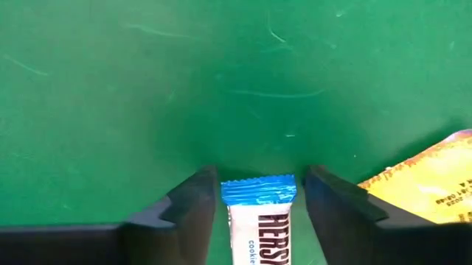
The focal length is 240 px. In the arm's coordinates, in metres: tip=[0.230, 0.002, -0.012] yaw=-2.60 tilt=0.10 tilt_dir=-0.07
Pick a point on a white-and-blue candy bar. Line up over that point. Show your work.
White-and-blue candy bar: at (258, 221)
Spot straight below the gripper: (262, 173)
Error right in the image ≈ -0.001 m
Error up in the image ≈ -0.013 m
Image right, in the arm's axes = (cos(yaw), sin(yaw)) = (cos(-2.60), sin(-2.60)) = (-0.857, -0.516)
Image up, in the arm's axes = (-sin(yaw), cos(yaw)) = (0.516, -0.857)
Move = error right * image right + error up * image up = -0.001 * (-0.857, -0.516) + (-0.013) * (0.516, -0.857) = (-0.006, 0.012) m
Target = tip + move = (0.230, 0.002) + (-0.006, 0.012) = (0.224, 0.014) m
Distance to move = sqrt((-0.006)^2 + 0.012^2) = 0.013 m
Lined up to begin with (within 0.02 m)? 0.013 < 0.02, so yes
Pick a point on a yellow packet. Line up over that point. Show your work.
Yellow packet: at (428, 180)
Spot straight below the gripper: (262, 173)
Error right in the image ≈ 0.066 m
Error up in the image ≈ 0.003 m
Image right, in the arm's axes = (cos(yaw), sin(yaw)) = (cos(-2.60), sin(-2.60)) = (-0.857, -0.516)
Image up, in the arm's axes = (-sin(yaw), cos(yaw)) = (0.516, -0.857)
Move = error right * image right + error up * image up = 0.066 * (-0.857, -0.516) + 0.003 * (0.516, -0.857) = (-0.055, -0.037) m
Target = tip + move = (0.230, 0.002) + (-0.055, -0.037) = (0.175, -0.035) m
Distance to move = sqrt((-0.055)^2 + (-0.037)^2) = 0.066 m
Lined up to begin with (within 0.02 m)? 0.066 >= 0.02, so no
